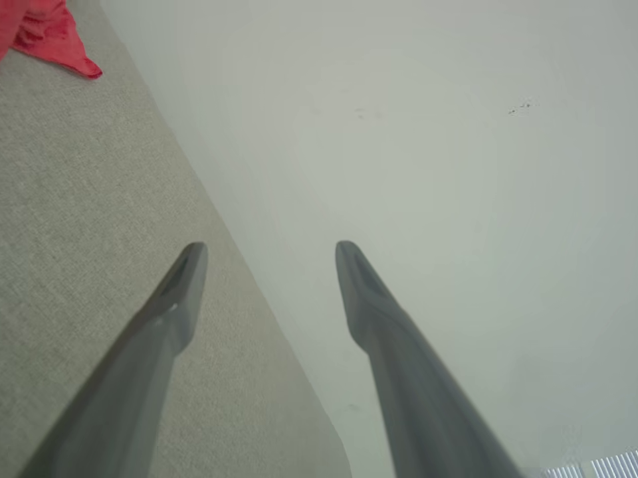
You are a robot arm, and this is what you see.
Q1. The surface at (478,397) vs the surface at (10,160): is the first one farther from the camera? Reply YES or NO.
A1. YES

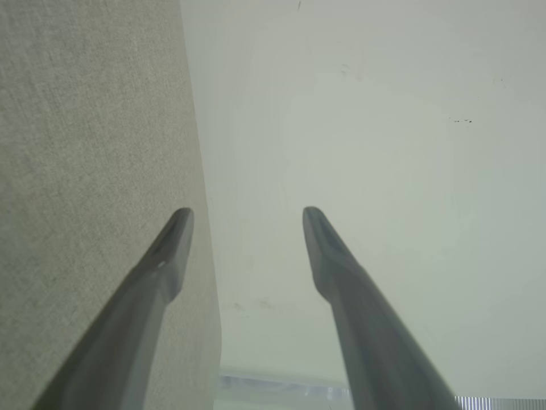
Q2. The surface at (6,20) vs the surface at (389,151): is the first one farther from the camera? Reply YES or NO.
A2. NO

